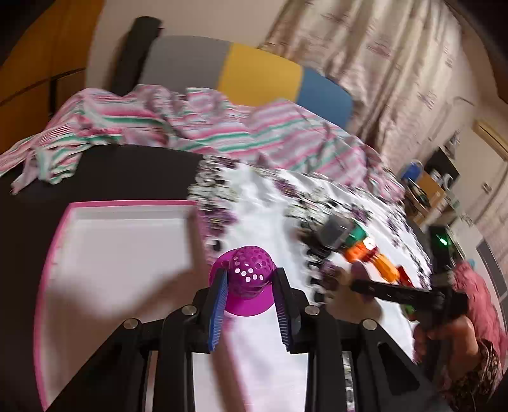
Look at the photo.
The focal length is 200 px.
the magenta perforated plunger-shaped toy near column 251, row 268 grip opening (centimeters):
2.8
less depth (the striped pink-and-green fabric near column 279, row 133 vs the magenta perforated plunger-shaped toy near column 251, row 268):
magenta perforated plunger-shaped toy
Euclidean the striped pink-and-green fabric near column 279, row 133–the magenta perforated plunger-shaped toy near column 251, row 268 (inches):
25.5
